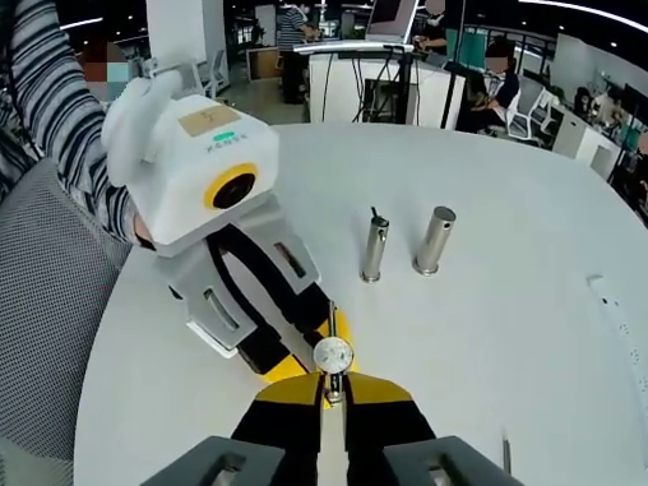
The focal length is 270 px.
Input: Are the camera and the spot at pixel column 328, row 191 separated by more than 2.3 feet?
(A) No (B) Yes
Output: A
Input: The spot at pixel column 341, row 329 vs the spot at pixel column 246, row 45, which is nearer the lens?
(A) the spot at pixel column 246, row 45 (B) the spot at pixel column 341, row 329
Output: B
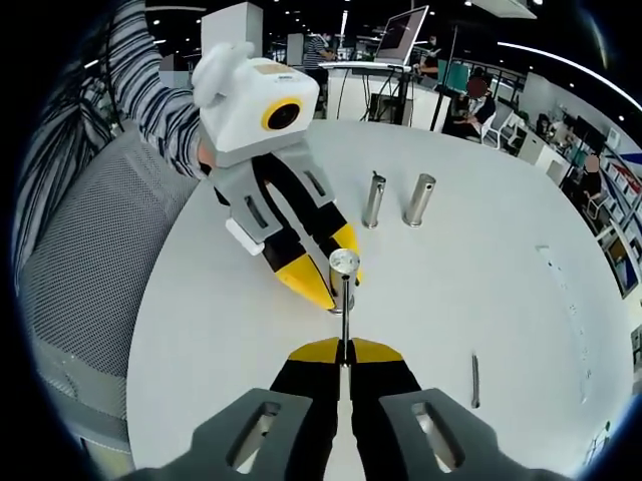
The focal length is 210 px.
Input: Are the camera and the spot at pixel column 342, row 86 separated by more than 2 feet?
(A) Yes (B) No
Output: A
Input: The spot at pixel column 239, row 165 vs the spot at pixel column 341, row 143, which is nearer the lens?
(A) the spot at pixel column 341, row 143 (B) the spot at pixel column 239, row 165
Output: B
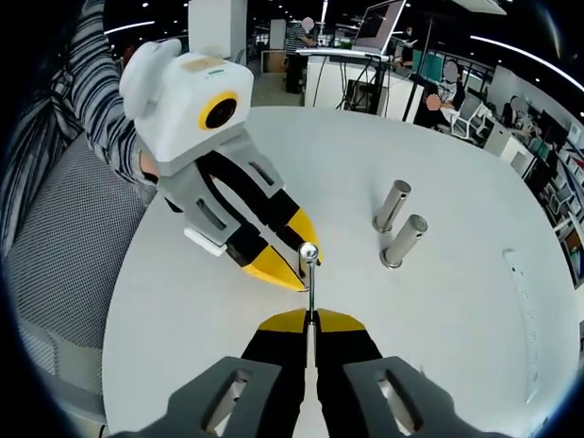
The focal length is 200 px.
Input: Are the camera and the spot at pixel column 421, row 213 separated by more than 0.3 feet?
(A) No (B) Yes
Output: B
Input: The spot at pixel column 432, row 76 vs the spot at pixel column 392, row 234, which is nearer the lens?
(A) the spot at pixel column 392, row 234 (B) the spot at pixel column 432, row 76
Output: A
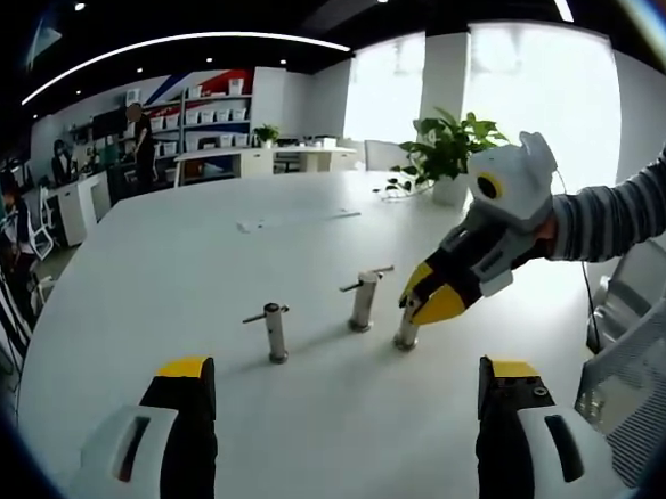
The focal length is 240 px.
Input: Are the camera and the spot at pixel column 371, row 51 separated by more than 5.5 feet?
(A) Yes (B) No
Output: A
Input: The spot at pixel column 173, row 214 vs the spot at pixel column 487, row 324, which is nearer the lens?
(A) the spot at pixel column 173, row 214 (B) the spot at pixel column 487, row 324
Output: B
